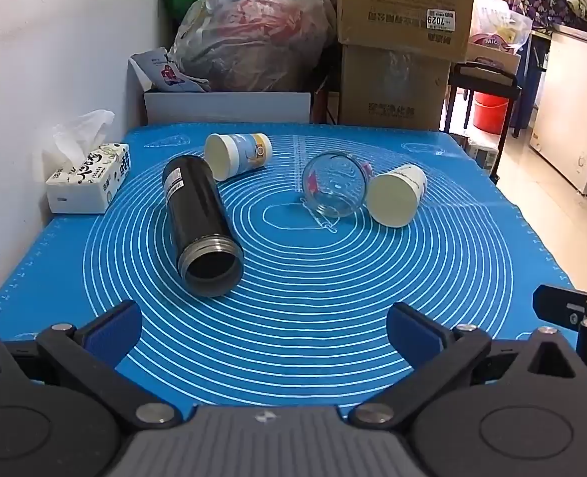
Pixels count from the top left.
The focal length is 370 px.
Input: Which is the closer of the two, pixel 77,381 or the tissue box at pixel 88,179?
Output: pixel 77,381
Input: How far away from the viewer does the blue mat at pixel 315,289 sit, in inches? Just the number.
Output: 14.7
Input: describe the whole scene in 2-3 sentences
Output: A black cylindrical flask, a clear glass cup and two light-colored cups lie on their sides on a blue surface, with a tissue box at the left edge. Cardboard boxes and a filled plastic bag are behind them, and a red bucket sits on the floor at the back right. Dark gripper fingers with blue pads show along the bottom of the view.
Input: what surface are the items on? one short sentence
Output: They're on a blue surface with white concentric rings.
Input: Find the depth of the white paper cup at pixel 395,194. Give it in inches. Just the number.
Output: 17.3
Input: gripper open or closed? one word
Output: Open
Input: What depth does the camera see the black flask at pixel 200,224 at, in inches? Just the number.
Output: 13.7
